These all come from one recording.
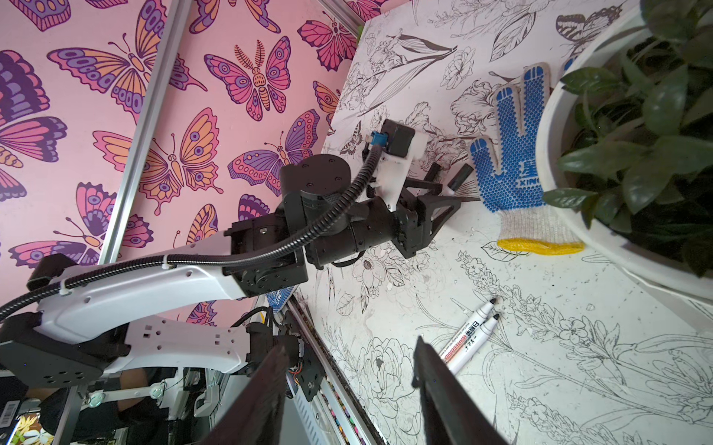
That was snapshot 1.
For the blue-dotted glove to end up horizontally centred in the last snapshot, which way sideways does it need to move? left
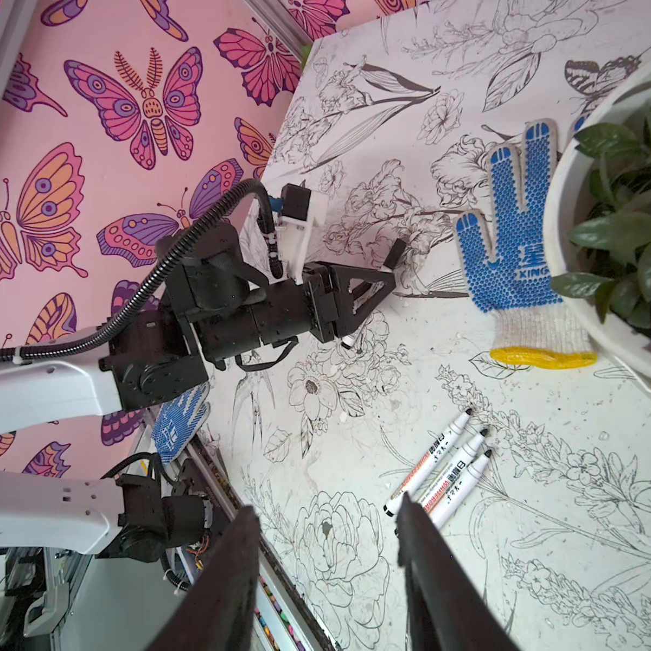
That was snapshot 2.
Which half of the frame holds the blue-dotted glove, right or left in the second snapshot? right
